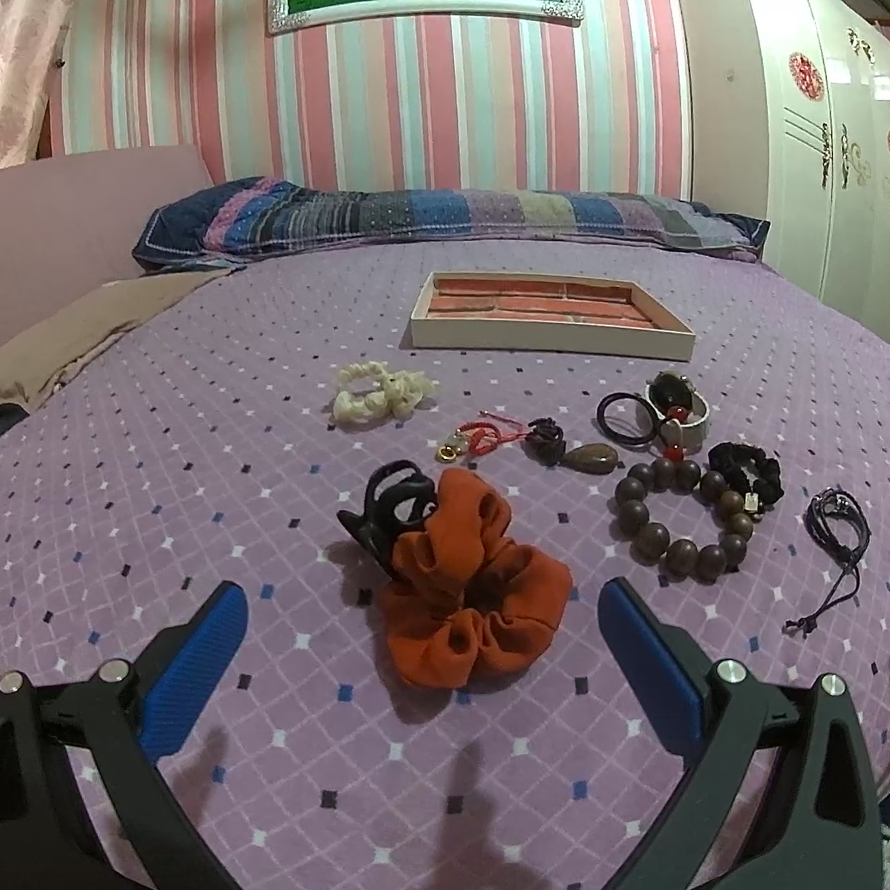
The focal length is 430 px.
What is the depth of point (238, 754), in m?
0.142
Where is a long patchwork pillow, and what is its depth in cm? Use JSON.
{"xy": [448, 216], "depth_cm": 109.1}
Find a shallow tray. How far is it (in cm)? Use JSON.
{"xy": [548, 341], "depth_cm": 43.2}
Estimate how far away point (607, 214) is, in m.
1.077
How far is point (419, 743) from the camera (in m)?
0.148
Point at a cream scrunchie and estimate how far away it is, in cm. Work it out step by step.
Pixel: (378, 396)
Edges: (335, 397), (435, 385)
Apparent size = sqrt((435 - 335)^2 + (397 - 385)^2) = 101 px
Physical size ≈ 8.0 cm
Distance from the camera = focal length * physical size / apparent size = 430 * 8.0 / 101 = 34.1 cm
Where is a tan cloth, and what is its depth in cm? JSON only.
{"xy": [73, 334], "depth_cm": 59.6}
